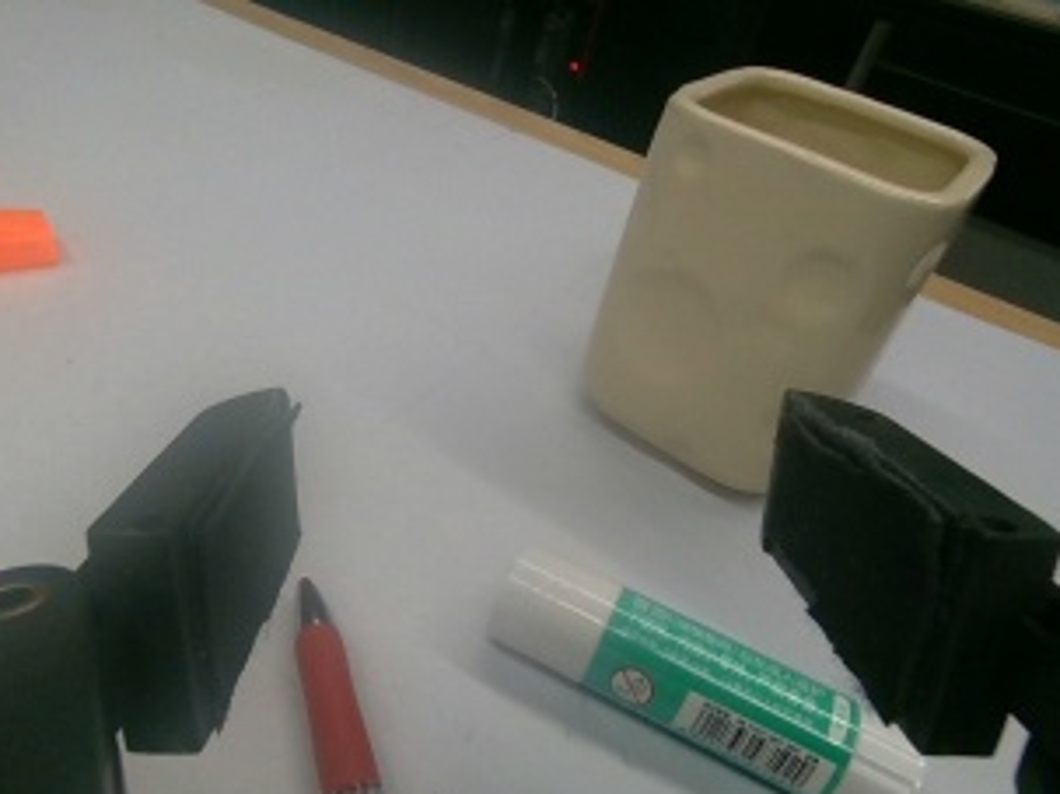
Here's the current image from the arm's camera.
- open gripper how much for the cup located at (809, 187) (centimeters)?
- 7.8 cm
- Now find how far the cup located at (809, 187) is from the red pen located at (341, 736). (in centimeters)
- 17.0 cm
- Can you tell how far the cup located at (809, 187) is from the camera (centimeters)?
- 18.9 cm
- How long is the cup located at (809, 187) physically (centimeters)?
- 12.9 cm
